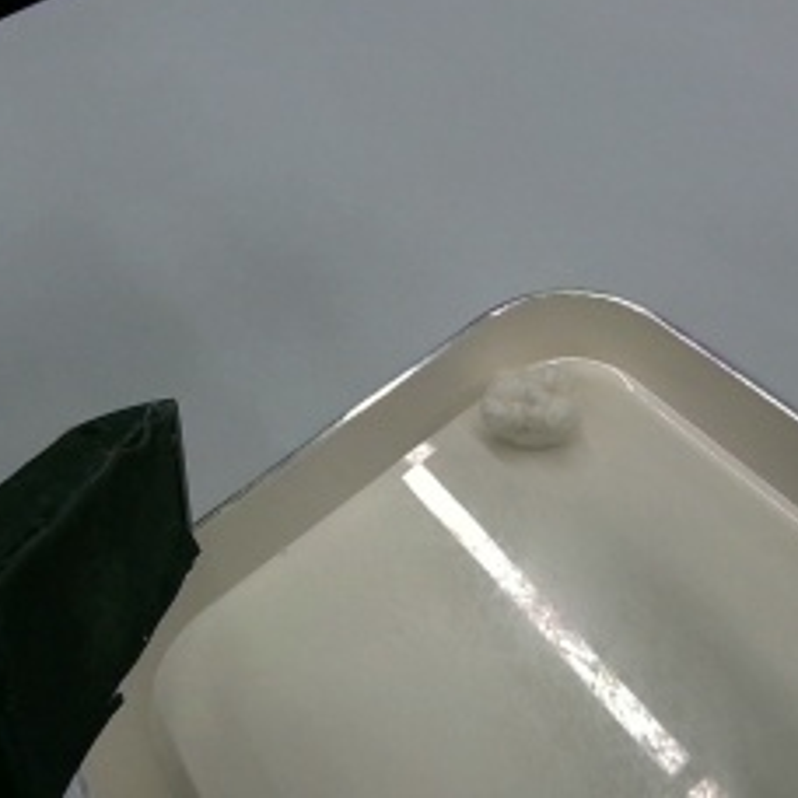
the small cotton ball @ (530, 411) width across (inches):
0.8
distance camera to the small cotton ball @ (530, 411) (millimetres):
170
